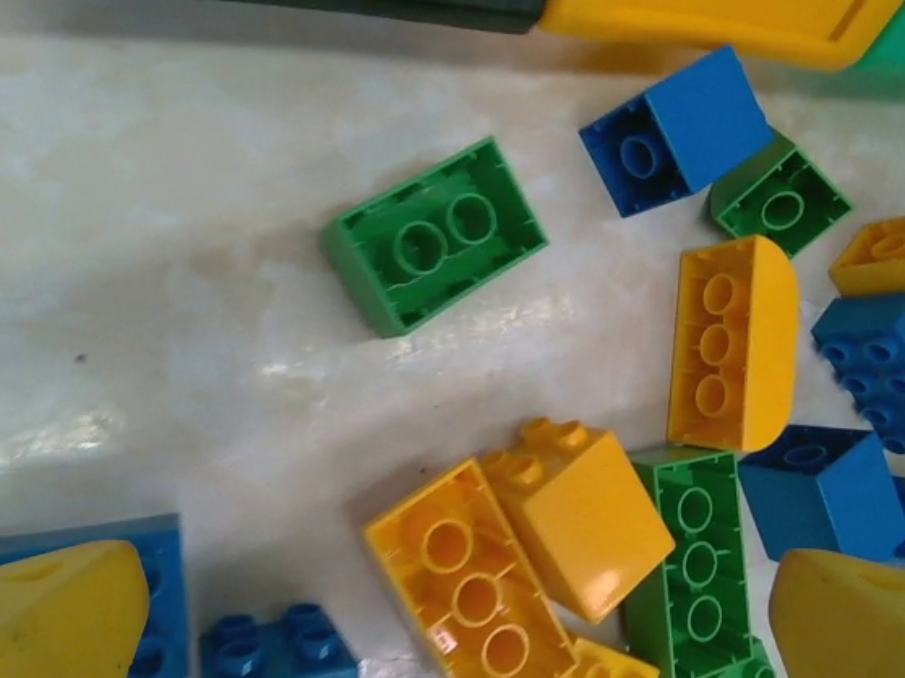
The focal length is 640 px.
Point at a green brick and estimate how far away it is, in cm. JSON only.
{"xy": [419, 247], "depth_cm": 16.1}
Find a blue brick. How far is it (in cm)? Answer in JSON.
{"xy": [696, 125], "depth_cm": 17.9}
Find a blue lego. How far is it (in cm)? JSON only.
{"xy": [891, 352], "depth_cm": 21.3}
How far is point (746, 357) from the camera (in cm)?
18.4
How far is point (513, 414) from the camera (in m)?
0.19
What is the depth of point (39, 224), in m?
0.14
